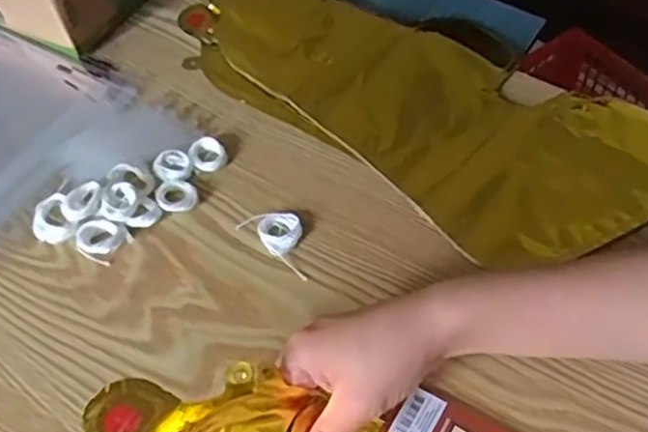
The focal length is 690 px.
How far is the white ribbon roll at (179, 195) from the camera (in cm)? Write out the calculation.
Edge pixels: (154, 197), (199, 197)
Physical size ≈ 3.1 cm
Size in pixels = 199 - 154 = 45 px
Distance = focal length · physical size / size in pixels = 690 · 3.1 / 45 = 47.5 cm
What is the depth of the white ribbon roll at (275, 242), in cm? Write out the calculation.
Edge pixels: (236, 224), (307, 278)
Physical size ≈ 6.1 cm
Size in pixels = √((307 - 236)² + (278 - 224)²) = 89 px
Distance = focal length · physical size / size in pixels = 690 · 6.1 / 89 = 47.3 cm
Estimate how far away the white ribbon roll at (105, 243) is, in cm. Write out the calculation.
Edge pixels: (122, 224), (89, 259)
Physical size ≈ 3.3 cm
Size in pixels = √((122 - 89)² + (259 - 224)²) = 48 px
Distance = focal length · physical size / size in pixels = 690 · 3.3 / 48 = 47.4 cm
